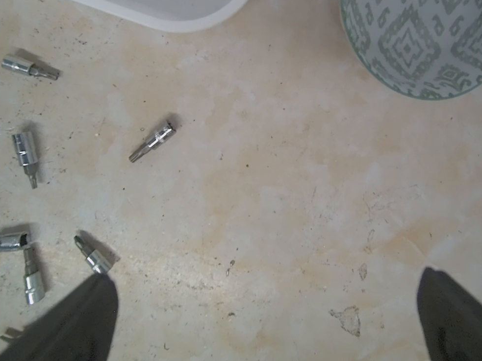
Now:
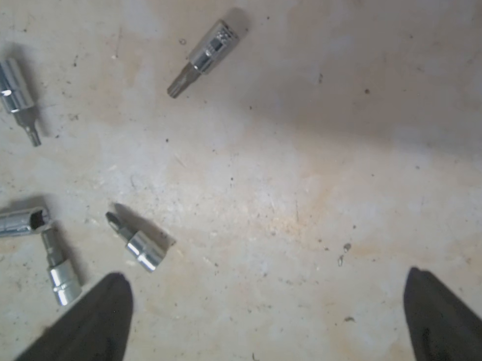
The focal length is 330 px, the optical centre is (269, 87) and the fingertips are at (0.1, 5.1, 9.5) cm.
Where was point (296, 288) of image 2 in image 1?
[198, 292]
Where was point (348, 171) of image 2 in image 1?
[235, 213]
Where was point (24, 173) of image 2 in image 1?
[18, 207]
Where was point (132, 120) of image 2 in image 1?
[102, 174]
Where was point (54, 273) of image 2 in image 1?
[28, 280]
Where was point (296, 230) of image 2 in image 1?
[201, 251]
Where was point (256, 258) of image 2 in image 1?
[173, 270]
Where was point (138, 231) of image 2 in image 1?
[95, 250]
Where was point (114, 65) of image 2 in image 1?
[96, 139]
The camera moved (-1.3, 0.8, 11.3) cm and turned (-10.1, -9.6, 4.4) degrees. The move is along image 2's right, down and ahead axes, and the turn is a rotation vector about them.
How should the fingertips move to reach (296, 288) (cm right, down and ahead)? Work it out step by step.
In image 1: (198, 292)
Lens distortion: small, but non-square pixels can throw off triangulation
Depth by eye ≈ 15.8 cm
Right of the camera ≈ 1.3 cm
Down from the camera ≈ 8.9 cm
Offset = (right, down, depth) − fingertips = (1.3, 8.9, 15.8) − (0.1, 5.1, 9.5) = (1.2, 3.8, 6.3) cm
Between the fingers? no
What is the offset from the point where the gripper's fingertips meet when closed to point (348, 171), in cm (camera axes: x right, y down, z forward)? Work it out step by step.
In image 1: (235, 213)
Lens distortion: small
Without the rotation = (235, 213) rotated by (10.1, 9.6, -4.4) degrees = (298, 150)
Disparity in x = 298 − 348 = -50 px
Pixels from centre = 298 − 269 = 29 px
Depth = (focal length × move right − pixels from centre × move ahead) / disparity = (330 × (-1.3) − 29 × 11.3) / (-50) = (-429 − 327.7) / (-50) = -756.7 / (-50) = 15.1 cm
Right of the camera ≈ 3.6 cm
Down from the camera ≈ 3.6 cm
Offset = (right, down, depth) − fingertips = (3.6, 3.6, 15.1) − (0.1, 5.1, 9.5) = (3.5, -1.5, 5.6) cm
Between the fingers? no
